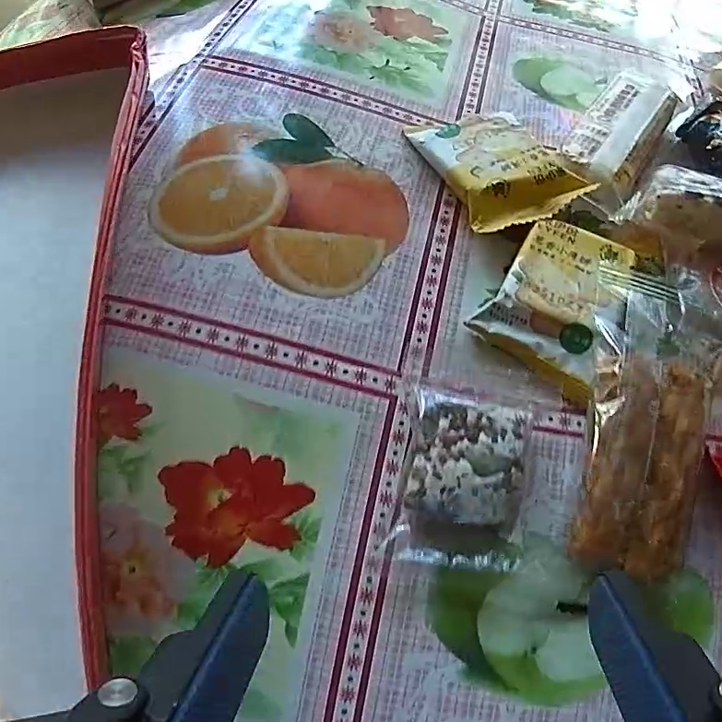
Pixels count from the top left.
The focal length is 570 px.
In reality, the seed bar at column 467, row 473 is 3cm wide.
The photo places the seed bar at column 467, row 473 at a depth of 14cm.
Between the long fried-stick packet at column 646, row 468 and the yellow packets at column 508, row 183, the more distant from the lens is the yellow packets.
